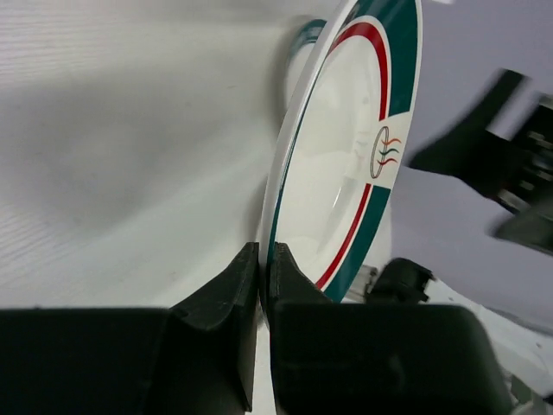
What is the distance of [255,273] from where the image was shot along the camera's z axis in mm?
118

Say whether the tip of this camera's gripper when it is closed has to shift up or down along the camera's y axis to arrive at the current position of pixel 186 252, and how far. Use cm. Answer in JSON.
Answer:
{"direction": "down", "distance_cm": 2.5}

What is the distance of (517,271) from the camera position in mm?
730

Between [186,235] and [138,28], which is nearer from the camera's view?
[138,28]

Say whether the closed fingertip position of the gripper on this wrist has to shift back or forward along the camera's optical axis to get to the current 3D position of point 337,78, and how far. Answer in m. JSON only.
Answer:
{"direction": "forward", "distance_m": 0.020}

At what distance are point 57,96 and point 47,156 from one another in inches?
1.64

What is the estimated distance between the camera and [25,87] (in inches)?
8.47

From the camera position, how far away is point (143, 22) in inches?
10.64

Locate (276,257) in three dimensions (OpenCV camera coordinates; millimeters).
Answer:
(-1, 16, 122)

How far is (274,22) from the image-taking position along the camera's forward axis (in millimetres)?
396

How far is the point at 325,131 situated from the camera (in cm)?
18.0

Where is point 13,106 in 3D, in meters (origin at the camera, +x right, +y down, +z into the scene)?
(-0.169, -0.067, 0.212)

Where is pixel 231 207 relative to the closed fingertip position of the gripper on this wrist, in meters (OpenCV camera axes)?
(-0.049, -0.022, 0.241)

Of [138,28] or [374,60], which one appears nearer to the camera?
[374,60]

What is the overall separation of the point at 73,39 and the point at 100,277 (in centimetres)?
18.1

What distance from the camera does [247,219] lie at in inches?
16.41

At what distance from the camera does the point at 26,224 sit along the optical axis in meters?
0.228

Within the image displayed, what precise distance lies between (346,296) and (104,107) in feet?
1.485

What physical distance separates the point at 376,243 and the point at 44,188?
0.687 meters

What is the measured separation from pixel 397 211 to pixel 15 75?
76.8cm

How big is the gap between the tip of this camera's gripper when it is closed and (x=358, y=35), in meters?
0.112

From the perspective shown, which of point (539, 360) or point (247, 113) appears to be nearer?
point (247, 113)

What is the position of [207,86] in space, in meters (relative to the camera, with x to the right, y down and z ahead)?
(-0.070, -0.124, 0.333)

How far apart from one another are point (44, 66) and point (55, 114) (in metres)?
0.031

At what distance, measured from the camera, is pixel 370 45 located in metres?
0.175

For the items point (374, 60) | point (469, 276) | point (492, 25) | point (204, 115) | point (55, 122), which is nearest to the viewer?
point (374, 60)

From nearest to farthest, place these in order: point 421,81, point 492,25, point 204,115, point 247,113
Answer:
1. point 204,115
2. point 247,113
3. point 492,25
4. point 421,81
